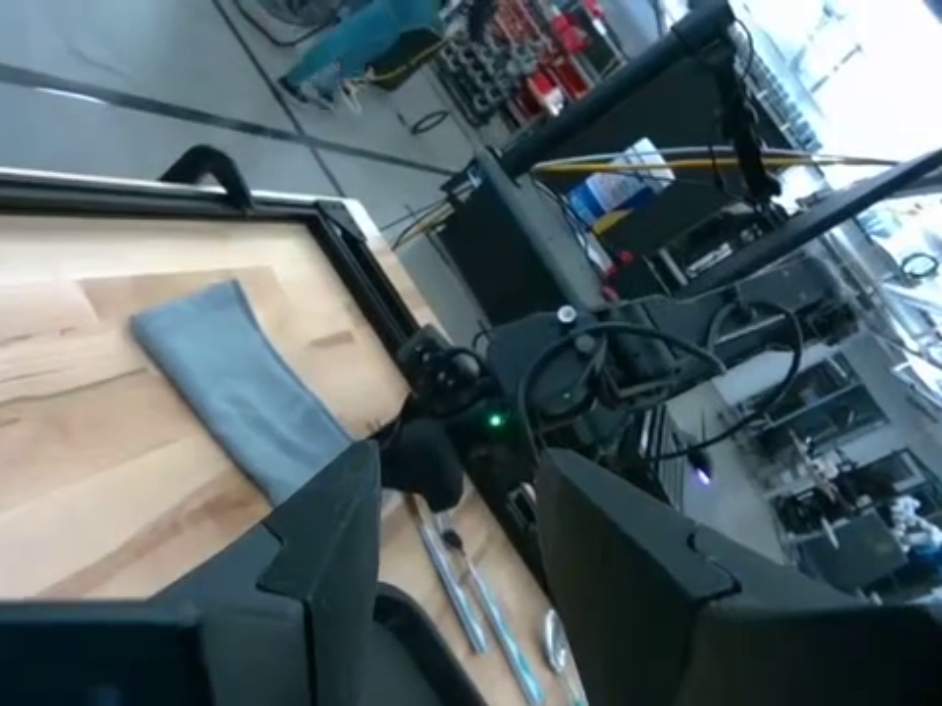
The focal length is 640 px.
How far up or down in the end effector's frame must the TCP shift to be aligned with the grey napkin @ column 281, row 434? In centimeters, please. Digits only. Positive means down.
17.2

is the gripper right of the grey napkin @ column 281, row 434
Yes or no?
yes

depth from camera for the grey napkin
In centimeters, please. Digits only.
50.4

